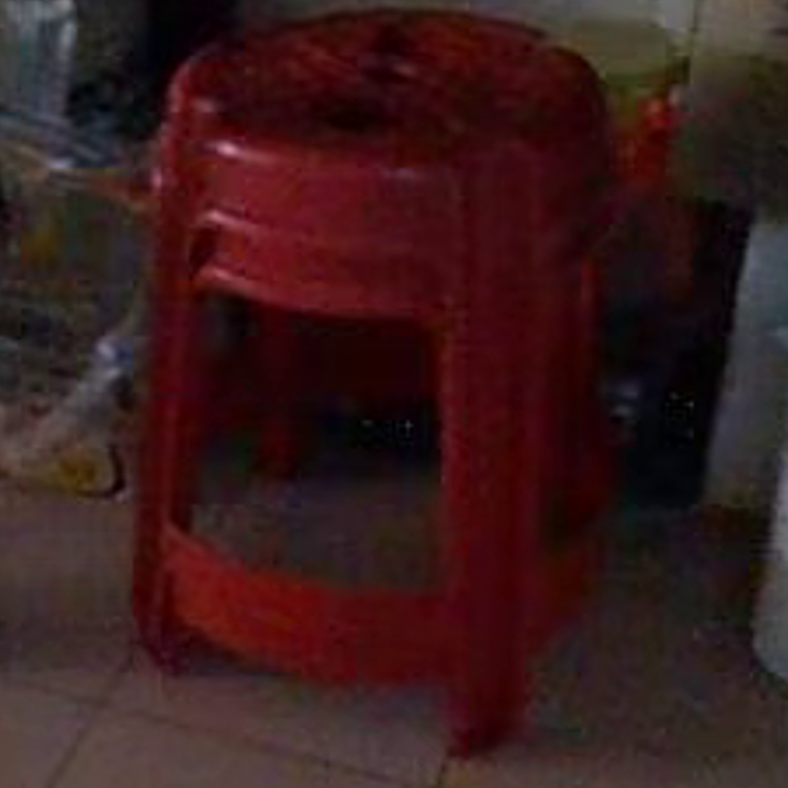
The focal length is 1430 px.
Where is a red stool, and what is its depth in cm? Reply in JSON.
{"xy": [379, 166], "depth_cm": 85.0}
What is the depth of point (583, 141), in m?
0.896
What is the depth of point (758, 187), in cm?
113.5
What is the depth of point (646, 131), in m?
1.164
